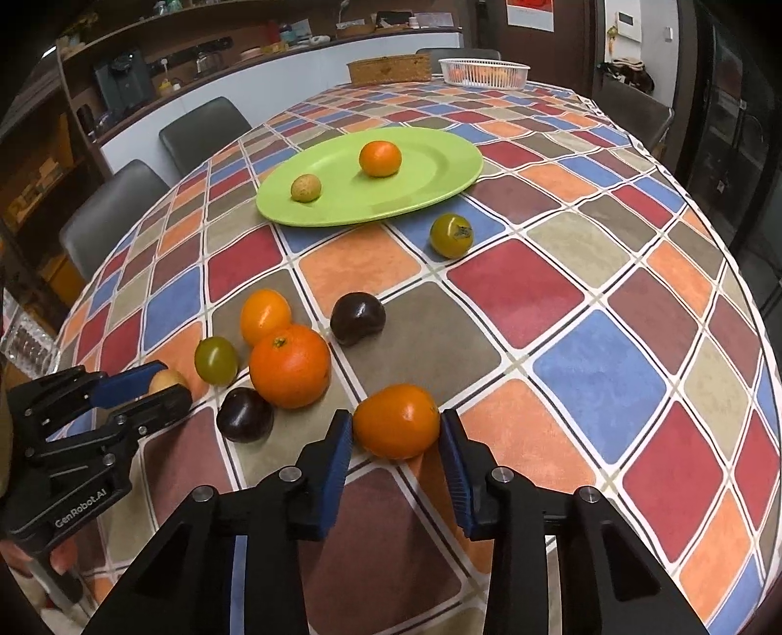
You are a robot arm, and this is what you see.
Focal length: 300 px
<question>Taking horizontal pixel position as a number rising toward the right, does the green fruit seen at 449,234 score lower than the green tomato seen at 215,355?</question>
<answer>no</answer>
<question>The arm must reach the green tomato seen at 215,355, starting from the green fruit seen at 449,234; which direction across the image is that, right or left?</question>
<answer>left</answer>
